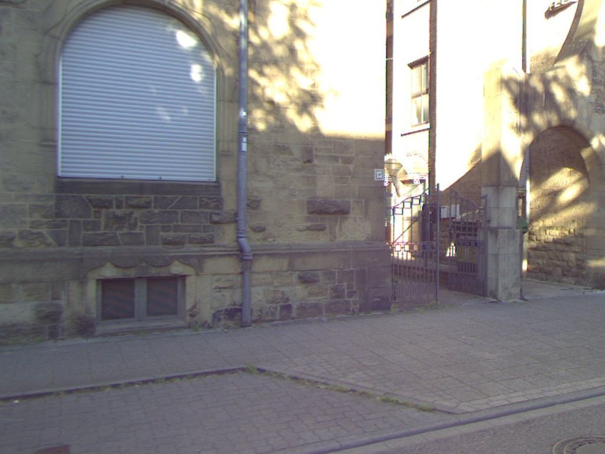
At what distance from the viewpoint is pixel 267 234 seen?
783cm

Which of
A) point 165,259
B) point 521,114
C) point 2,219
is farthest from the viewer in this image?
point 521,114

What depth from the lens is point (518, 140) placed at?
940 centimetres

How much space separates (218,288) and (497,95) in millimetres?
5467

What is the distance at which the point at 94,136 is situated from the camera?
288 inches

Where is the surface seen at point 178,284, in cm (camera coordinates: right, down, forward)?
(-154, 69, 764)

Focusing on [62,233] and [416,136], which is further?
[416,136]

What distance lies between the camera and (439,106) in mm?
15561

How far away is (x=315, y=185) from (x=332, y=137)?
700mm

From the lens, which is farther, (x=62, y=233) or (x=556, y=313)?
(x=556, y=313)

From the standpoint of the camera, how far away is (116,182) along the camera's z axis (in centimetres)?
739

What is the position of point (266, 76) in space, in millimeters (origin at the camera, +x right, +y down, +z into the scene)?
(-464, -1947, 7820)

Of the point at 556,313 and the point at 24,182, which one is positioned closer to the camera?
the point at 24,182

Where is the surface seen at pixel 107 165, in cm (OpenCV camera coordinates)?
(-230, -72, 737)

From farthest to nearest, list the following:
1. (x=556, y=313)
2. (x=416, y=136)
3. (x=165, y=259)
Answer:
(x=416, y=136) → (x=556, y=313) → (x=165, y=259)

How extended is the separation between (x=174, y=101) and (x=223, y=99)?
0.60m

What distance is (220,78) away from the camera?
7.62m

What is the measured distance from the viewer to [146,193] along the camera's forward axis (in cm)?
736

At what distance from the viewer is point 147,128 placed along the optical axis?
24.6 ft

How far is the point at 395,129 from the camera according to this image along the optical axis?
62.0ft

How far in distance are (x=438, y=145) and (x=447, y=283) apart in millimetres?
6207

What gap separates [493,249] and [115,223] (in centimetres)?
578

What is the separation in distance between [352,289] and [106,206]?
3.36 meters
